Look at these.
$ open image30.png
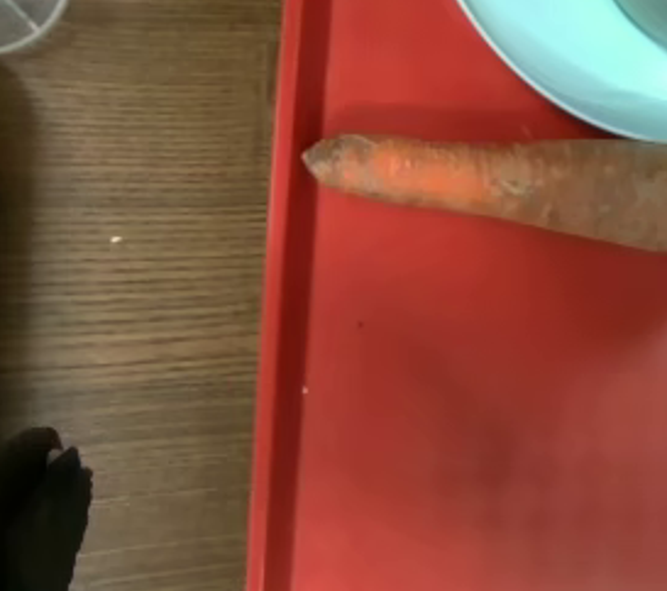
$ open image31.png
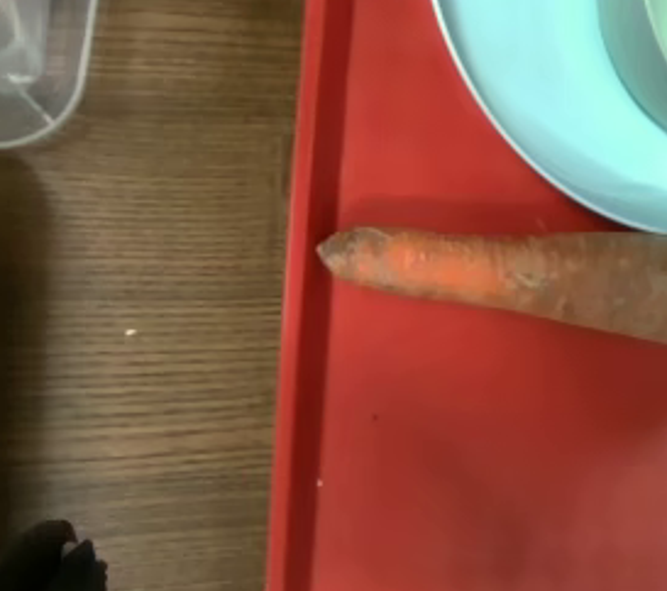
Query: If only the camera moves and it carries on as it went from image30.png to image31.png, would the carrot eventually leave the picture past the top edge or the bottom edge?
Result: the bottom edge
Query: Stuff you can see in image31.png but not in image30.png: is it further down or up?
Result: up
